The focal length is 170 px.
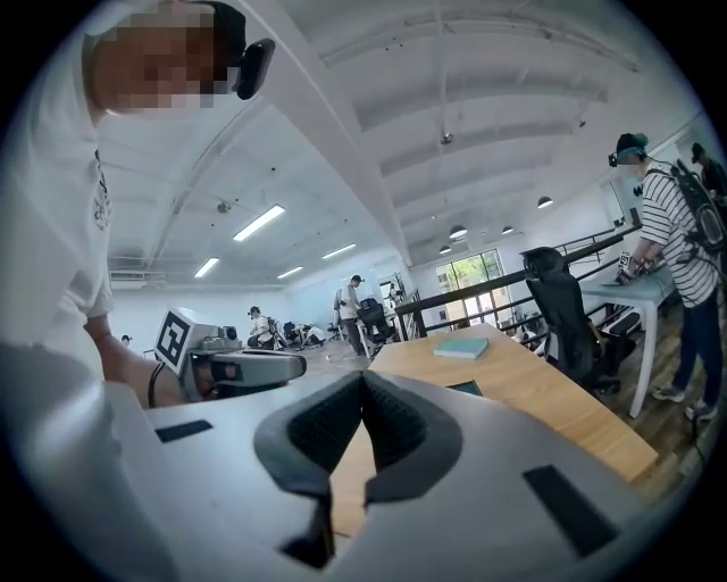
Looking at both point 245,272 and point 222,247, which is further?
point 245,272

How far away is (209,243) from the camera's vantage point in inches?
140.14

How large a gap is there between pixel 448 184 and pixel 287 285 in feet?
21.089

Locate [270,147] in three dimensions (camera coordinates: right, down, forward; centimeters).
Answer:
(-136.1, -206.6, 192.6)

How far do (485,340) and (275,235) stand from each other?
17.051 feet

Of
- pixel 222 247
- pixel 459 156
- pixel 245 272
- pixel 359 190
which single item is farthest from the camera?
pixel 245 272

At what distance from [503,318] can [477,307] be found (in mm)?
1512

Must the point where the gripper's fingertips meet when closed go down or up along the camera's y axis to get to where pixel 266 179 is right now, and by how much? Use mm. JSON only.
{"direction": "up", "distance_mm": 1972}

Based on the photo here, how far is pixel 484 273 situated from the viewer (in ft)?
19.026

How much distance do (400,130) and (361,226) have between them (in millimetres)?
3443

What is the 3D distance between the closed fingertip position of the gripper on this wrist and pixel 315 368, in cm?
381.2

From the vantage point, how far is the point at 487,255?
19.173 ft

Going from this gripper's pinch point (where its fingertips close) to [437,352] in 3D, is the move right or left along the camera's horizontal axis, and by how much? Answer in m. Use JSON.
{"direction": "right", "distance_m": 0.402}

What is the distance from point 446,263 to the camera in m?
6.163

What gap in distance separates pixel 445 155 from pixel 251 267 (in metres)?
6.861

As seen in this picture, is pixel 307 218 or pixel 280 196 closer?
pixel 280 196

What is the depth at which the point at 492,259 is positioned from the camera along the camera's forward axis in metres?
5.779

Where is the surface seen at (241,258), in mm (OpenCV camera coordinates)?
(-4045, -955, 4961)

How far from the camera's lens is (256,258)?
5.374 metres

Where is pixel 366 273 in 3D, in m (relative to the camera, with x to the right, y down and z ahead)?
(0.104, -0.487, 5.927)

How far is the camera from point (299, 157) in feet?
7.637

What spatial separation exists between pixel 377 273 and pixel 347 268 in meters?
1.092

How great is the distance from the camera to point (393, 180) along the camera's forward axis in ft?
11.759

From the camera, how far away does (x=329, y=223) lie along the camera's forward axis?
4847 millimetres

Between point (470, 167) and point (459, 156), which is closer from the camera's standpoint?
point (459, 156)

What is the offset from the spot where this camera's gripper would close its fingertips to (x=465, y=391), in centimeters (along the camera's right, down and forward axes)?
(29.0, 23.7, 28.7)

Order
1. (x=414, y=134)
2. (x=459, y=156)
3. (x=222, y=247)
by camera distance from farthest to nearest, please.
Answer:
1. (x=222, y=247)
2. (x=459, y=156)
3. (x=414, y=134)
